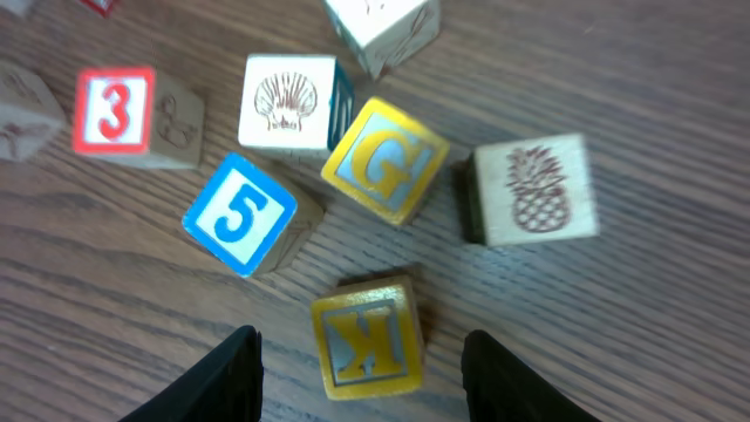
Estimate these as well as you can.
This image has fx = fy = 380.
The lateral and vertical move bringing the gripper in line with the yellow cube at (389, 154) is 5 millimetres to the right and 39 millimetres up.
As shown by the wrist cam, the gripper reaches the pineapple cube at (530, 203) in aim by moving up.
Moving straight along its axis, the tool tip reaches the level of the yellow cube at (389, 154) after 39 millimetres.
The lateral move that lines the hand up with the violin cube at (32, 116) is 140 millimetres to the left.
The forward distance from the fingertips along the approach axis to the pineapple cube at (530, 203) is 26 millimetres.
